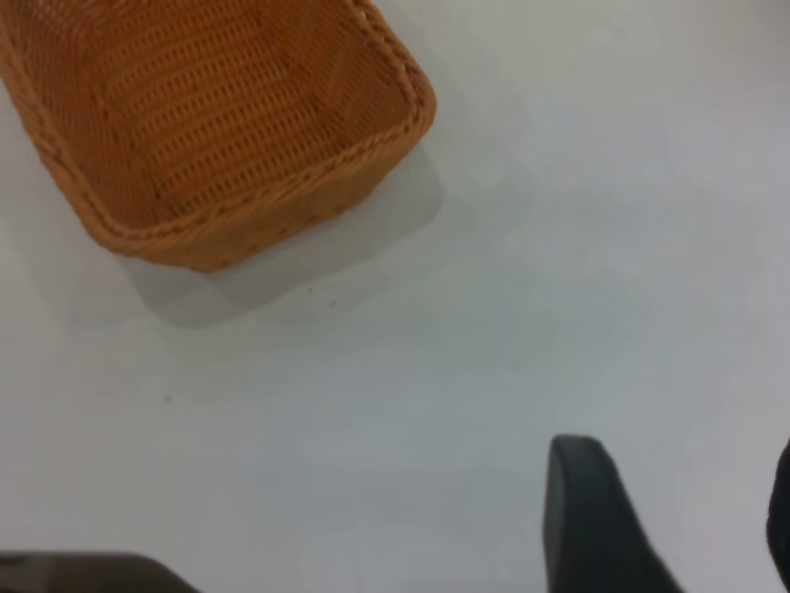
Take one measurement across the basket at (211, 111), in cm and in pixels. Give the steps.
Actual size ≈ 20.9 cm
Edge pixels: (30, 135), (422, 135)
Size in the image = 422 − 30 = 392 px
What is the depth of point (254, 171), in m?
0.484
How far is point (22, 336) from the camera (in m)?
0.443
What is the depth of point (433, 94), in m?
0.406
